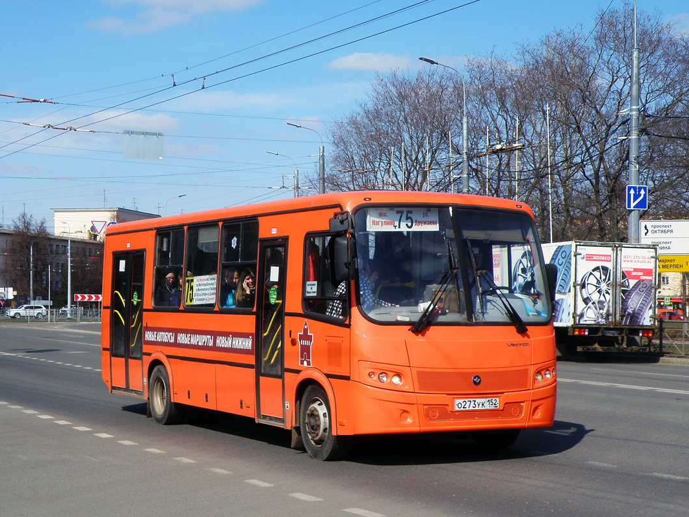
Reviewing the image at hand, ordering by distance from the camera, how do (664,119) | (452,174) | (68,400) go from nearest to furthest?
(68,400) < (664,119) < (452,174)

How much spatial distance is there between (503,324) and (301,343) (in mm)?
2039

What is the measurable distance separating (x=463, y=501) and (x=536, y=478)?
45.4 inches

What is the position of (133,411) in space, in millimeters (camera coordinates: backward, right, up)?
(-12901, -3177, -2308)

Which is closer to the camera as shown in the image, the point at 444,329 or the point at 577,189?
the point at 444,329

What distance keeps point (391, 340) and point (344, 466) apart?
1.34 m

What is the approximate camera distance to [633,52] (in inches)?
951

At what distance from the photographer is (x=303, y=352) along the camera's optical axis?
28.4ft

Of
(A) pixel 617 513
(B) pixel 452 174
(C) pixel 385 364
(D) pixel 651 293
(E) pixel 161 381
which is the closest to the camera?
(A) pixel 617 513

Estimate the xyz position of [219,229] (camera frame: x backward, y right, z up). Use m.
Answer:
(-10.46, -1.52, 0.35)

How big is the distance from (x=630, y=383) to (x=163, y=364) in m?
9.12

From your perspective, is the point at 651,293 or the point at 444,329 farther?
the point at 651,293

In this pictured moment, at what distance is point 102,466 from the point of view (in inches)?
330

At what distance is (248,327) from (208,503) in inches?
127

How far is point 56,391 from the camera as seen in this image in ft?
52.1

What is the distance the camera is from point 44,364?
2273cm

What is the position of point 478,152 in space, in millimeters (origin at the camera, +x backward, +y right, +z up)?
(-43634, 6873, 5435)

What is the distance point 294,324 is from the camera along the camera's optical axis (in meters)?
8.85

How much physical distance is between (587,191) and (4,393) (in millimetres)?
30244

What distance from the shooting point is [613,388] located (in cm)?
1517

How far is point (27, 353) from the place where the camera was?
2767cm

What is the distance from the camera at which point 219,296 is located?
33.8 ft

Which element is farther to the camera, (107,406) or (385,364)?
(107,406)
